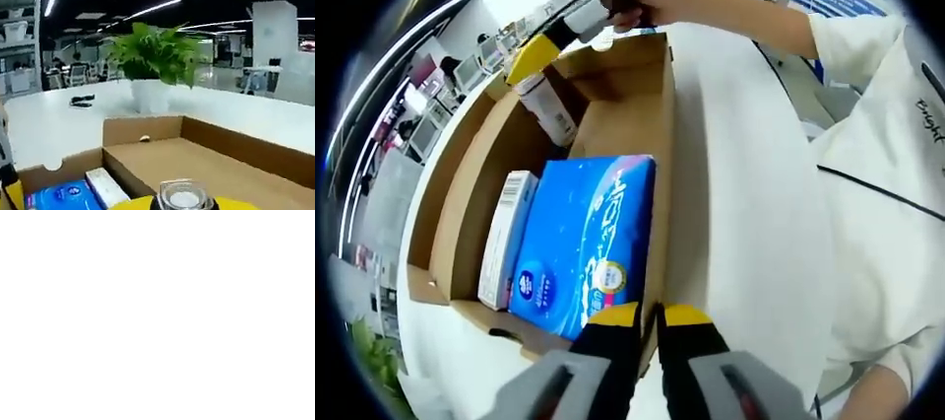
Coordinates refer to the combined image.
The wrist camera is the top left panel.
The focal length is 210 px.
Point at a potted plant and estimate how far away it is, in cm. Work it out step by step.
Location: (158, 61)
Endpoints: (118, 66), (193, 72)
Size in pixels = √((193 − 118)² + (72 − 66)²) = 75 px
Real size ≈ 27.3 cm
Distance = focal length × real size / size in pixels = 210 × 27.3 / 75 = 76.4 cm
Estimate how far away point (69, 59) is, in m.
5.003
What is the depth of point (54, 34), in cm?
464.4
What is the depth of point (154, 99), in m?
0.767
